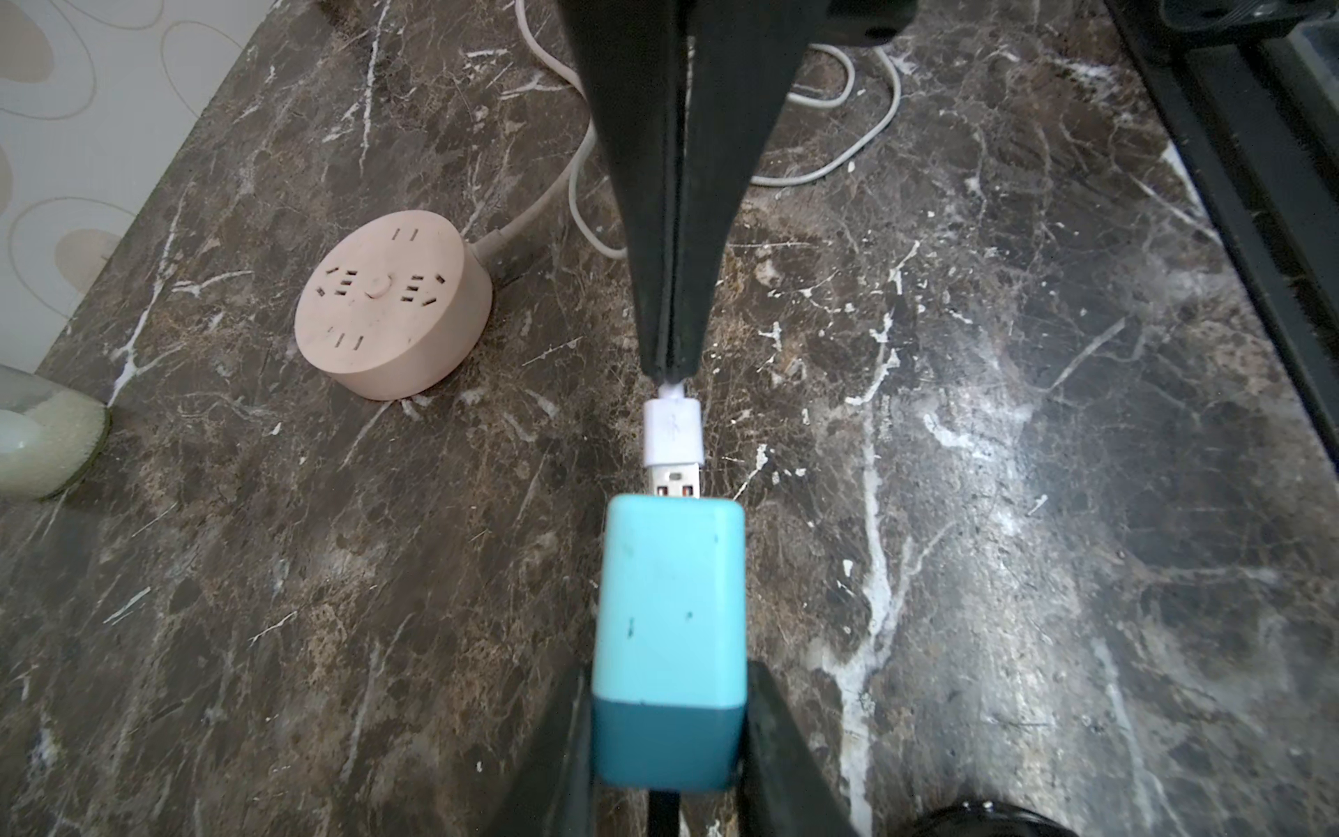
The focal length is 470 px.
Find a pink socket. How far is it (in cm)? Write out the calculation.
Pixel: (391, 303)
Edges: (328, 374), (462, 240)
Size in the image = sqrt((462 - 328)^2 + (374 - 240)^2) = 190 px
True size ≈ 9.2 cm
Distance = focal length * true size / size in the image = 470 * 9.2 / 190 = 22.8 cm
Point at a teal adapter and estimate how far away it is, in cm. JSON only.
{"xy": [671, 579], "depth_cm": 7.9}
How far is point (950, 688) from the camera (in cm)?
15.9
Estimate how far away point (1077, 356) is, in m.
0.193
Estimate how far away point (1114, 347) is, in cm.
19.1
